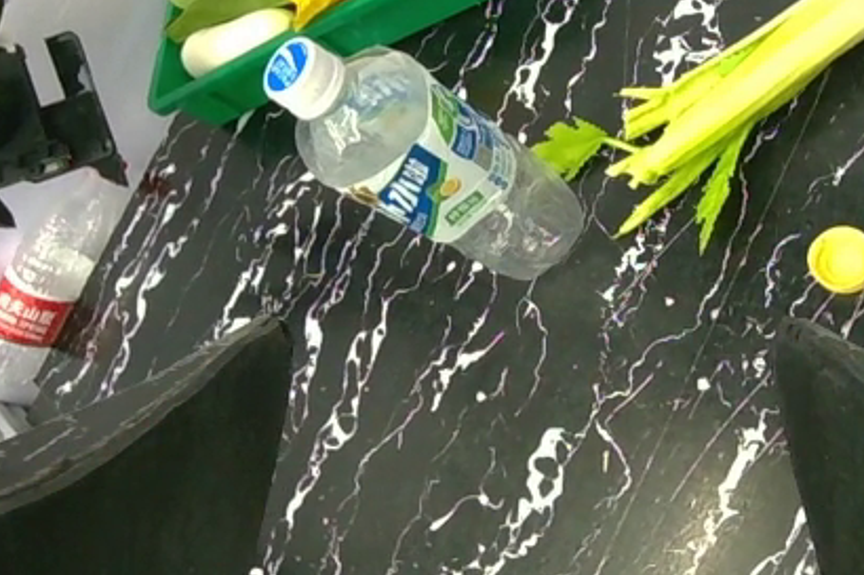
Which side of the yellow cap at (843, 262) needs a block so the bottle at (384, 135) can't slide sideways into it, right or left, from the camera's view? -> Left
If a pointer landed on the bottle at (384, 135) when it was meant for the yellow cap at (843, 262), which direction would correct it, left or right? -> Right
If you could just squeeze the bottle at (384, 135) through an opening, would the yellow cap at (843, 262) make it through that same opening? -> Yes
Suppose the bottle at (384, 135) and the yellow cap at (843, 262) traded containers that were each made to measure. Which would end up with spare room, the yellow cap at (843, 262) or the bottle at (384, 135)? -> The yellow cap
